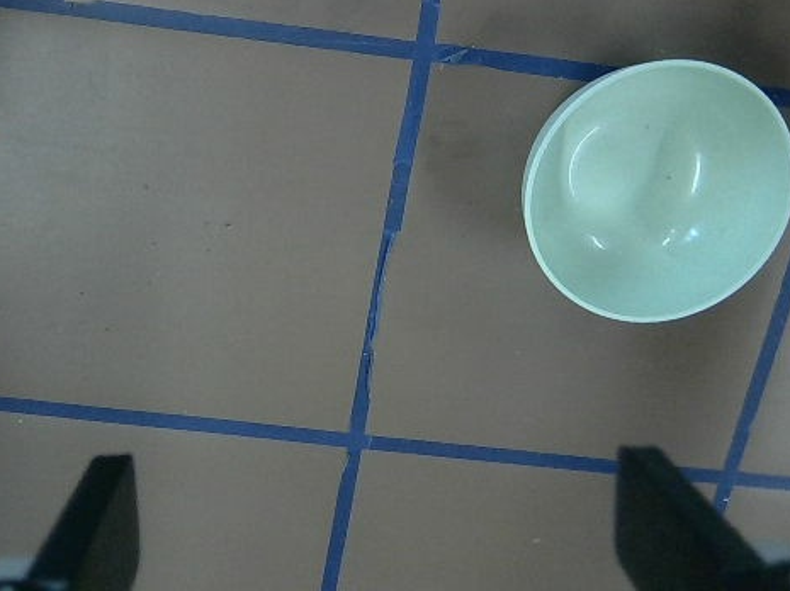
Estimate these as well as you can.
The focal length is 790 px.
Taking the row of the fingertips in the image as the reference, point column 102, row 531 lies below it.
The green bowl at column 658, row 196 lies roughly 33.8 cm from the fingertips.
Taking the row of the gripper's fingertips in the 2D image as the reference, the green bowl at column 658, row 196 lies above it.
